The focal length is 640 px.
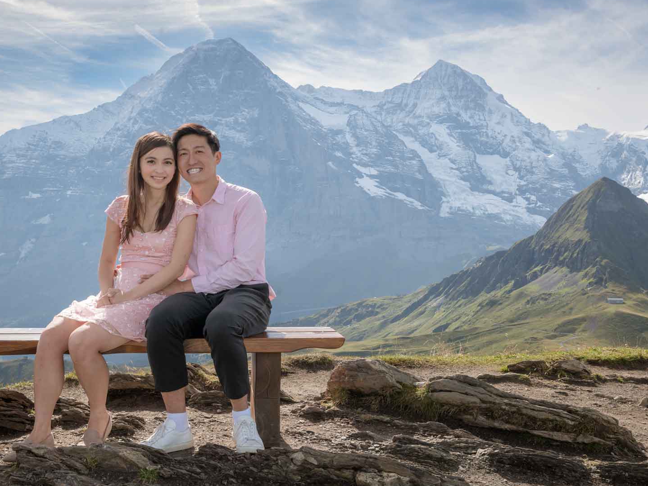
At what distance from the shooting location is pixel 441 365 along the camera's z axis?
46.5 ft

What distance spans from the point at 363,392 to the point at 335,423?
2.72 feet

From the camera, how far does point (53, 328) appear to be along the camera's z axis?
648 cm

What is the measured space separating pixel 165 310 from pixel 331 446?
2468 millimetres

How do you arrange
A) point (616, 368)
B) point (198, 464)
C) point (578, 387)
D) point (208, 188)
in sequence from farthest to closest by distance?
1. point (616, 368)
2. point (578, 387)
3. point (208, 188)
4. point (198, 464)

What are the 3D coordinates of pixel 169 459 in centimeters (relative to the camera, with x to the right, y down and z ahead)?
(-149, 209, 618)

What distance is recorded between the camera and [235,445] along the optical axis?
22.2 feet

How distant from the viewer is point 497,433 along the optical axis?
26.1 ft

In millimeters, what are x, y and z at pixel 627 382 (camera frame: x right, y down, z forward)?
(6061, 2776, 12445)

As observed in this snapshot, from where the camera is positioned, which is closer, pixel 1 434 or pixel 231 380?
pixel 231 380

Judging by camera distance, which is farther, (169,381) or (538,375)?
(538,375)

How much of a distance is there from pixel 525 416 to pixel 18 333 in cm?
611

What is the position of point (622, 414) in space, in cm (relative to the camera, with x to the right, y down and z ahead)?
(478, 274, 999)

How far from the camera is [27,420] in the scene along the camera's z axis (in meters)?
8.09

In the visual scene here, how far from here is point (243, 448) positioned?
6.33m

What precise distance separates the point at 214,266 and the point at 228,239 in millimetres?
347

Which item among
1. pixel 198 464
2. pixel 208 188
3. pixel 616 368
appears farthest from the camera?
pixel 616 368

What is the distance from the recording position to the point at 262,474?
19.9ft

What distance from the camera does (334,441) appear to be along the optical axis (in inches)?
291

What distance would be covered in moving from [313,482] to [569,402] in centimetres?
617

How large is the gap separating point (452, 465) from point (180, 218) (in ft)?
13.3

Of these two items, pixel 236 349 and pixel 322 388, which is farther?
pixel 322 388

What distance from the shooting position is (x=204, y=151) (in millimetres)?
7311
